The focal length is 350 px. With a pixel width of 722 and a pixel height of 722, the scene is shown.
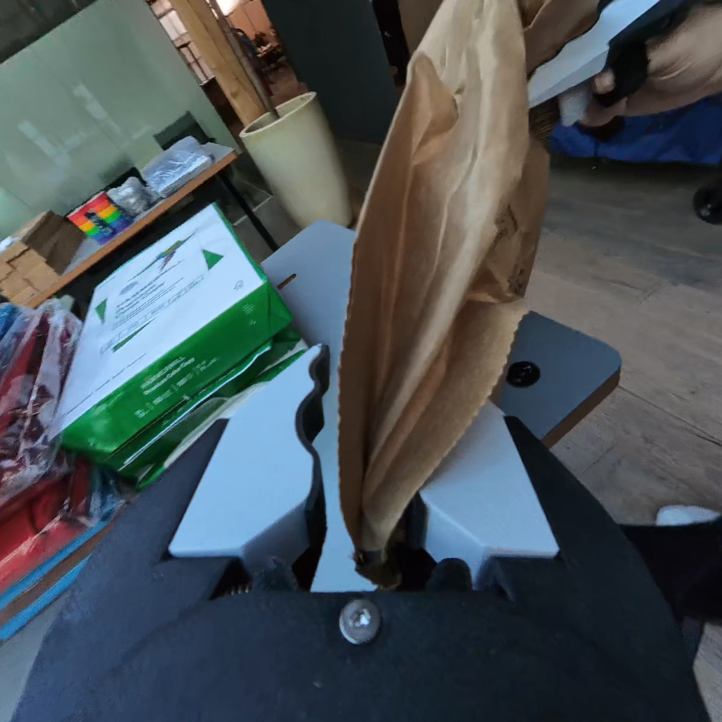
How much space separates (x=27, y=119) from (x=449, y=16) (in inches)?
175.73

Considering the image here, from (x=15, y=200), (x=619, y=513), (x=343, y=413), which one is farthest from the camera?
(x=15, y=200)

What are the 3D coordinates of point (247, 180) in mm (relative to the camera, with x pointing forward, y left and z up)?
(4257, 1315, 2089)

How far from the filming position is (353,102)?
11.718ft

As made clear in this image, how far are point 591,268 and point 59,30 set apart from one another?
165.76 inches

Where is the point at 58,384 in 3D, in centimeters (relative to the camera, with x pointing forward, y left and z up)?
(43.5, 36.6, -3.1)

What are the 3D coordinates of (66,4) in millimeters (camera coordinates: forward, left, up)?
(2882, 2228, 2700)

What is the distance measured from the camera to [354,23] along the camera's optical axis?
9.280ft

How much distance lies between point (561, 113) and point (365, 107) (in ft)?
12.60

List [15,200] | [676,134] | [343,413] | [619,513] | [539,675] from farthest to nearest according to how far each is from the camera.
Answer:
[15,200] > [676,134] > [619,513] > [343,413] > [539,675]

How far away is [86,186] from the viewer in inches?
135.05

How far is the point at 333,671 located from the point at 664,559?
0.570ft

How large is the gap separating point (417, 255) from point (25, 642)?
2.258 ft

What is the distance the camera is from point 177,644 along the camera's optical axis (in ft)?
0.15

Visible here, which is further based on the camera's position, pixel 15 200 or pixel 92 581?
pixel 15 200

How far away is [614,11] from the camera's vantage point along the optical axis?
23.6 centimetres

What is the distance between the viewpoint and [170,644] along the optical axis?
47 mm

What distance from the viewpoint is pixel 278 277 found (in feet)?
2.55

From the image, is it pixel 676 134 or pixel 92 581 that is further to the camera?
pixel 676 134

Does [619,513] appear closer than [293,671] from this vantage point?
No

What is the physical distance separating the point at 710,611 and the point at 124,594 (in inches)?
7.76

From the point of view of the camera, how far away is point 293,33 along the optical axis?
3.66 metres

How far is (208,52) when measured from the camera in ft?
7.62
